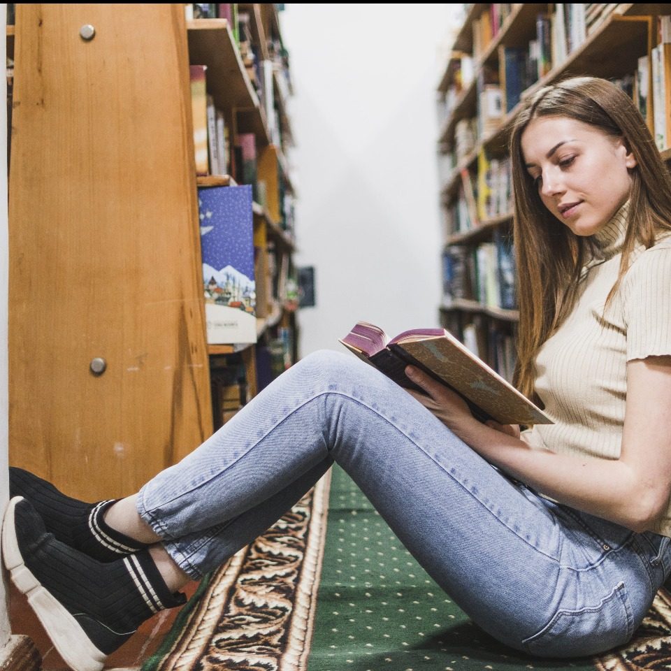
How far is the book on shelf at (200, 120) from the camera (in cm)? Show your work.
Opposite edges: (197, 64), (202, 175)
True size ≈ 24.0 cm
Size in pixels = √((202 − 197)² + (175 − 64)²) = 111 px
Focal length ≈ 720 px
Distance from the camera = focal length × true size / size in pixels = 720 × 24.0 / 111 = 155.7 cm
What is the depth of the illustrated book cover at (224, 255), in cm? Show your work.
Opposite edges: (225, 185), (230, 344)
True size ≈ 33.8 cm
Size in pixels = √((230 − 225)² + (344 − 185)²) = 159 px
Distance from the camera = focal length × true size / size in pixels = 720 × 33.8 / 159 = 153.1 cm
